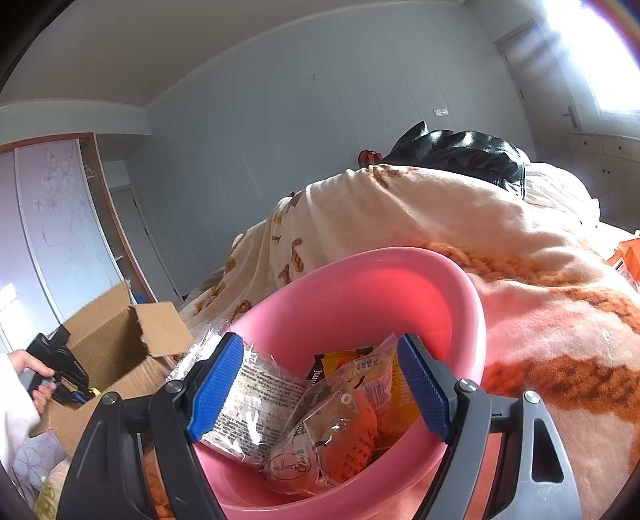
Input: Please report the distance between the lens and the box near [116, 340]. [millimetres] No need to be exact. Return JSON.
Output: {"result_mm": 306}
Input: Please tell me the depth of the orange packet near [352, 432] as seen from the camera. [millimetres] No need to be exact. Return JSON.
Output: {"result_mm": 133}
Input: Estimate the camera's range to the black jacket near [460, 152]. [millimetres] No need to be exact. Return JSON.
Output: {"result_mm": 382}
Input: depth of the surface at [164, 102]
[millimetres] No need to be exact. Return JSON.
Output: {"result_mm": 2071}
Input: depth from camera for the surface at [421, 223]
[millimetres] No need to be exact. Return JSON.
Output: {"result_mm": 305}
